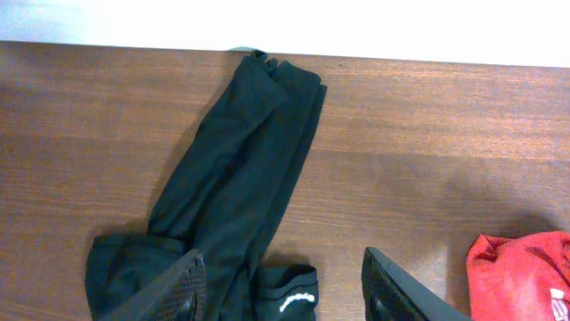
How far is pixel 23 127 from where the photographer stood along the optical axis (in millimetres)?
412

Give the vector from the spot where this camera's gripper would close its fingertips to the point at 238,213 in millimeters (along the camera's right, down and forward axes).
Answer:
(-60, 33, 274)

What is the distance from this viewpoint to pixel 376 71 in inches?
17.19

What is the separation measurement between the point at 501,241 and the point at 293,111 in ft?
1.06

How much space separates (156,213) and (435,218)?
0.37 m

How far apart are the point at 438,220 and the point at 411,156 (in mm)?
94

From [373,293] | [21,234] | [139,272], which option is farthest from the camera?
[21,234]

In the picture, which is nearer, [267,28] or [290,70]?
[267,28]

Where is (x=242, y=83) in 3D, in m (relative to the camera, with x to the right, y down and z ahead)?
(-0.058, -0.105, 0.393)

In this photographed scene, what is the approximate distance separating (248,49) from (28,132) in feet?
1.11

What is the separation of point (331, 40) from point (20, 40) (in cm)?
47.4

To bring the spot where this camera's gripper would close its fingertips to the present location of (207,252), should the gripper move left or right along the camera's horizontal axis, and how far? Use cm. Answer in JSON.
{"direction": "left", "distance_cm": 9.6}

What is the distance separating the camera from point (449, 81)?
43.5 cm

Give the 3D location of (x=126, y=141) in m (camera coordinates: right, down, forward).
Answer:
(-0.228, -0.028, 0.410)

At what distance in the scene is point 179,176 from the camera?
37.9 centimetres

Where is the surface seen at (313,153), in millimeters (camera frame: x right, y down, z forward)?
(38, -10, 409)

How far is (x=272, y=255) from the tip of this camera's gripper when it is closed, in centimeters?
29.7

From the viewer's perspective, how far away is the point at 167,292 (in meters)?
0.07

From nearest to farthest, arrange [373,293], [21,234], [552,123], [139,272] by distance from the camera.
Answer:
1. [373,293]
2. [139,272]
3. [21,234]
4. [552,123]

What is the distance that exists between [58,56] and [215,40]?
0.810 ft

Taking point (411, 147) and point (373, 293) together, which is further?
point (411, 147)

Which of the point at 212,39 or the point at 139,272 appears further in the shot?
the point at 212,39

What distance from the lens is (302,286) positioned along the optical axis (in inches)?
13.85

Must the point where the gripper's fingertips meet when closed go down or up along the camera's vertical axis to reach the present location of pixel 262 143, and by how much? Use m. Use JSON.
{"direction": "up", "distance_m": 0.058}

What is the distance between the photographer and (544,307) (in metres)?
0.32

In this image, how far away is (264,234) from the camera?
376 mm

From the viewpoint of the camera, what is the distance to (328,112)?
42.2 centimetres
